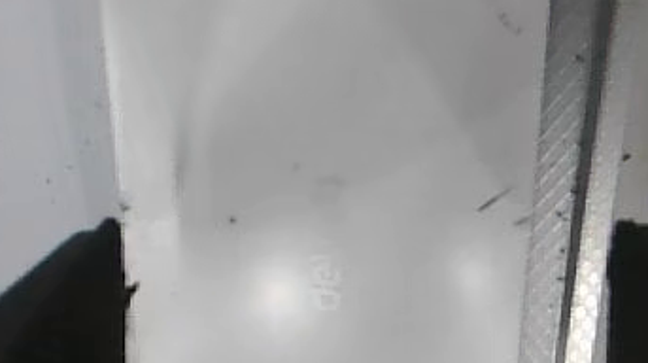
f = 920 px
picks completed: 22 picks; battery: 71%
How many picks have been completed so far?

22 picks

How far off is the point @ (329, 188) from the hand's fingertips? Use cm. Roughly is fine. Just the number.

2

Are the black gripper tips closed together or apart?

Apart

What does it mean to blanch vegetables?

Boil them briefly, then cool them quickly

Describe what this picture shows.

A close-up of a smooth, pale grey object with faint lettering and a few dark marks sits between two black gripper tips, with a textured strip along its right side.

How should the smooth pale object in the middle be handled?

Grip it lightly by its sides so the smooth surface doesn't get scratched.

